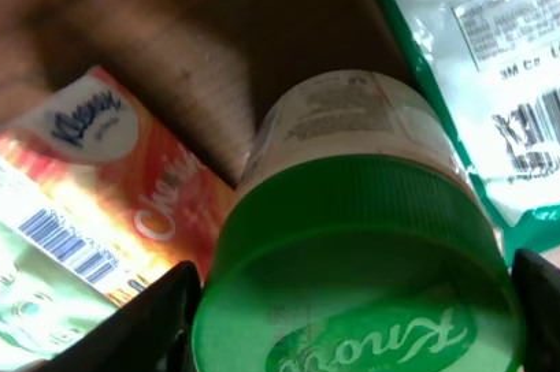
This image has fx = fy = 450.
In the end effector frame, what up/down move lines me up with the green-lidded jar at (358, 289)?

up: 14 mm

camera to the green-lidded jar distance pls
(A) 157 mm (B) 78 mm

B

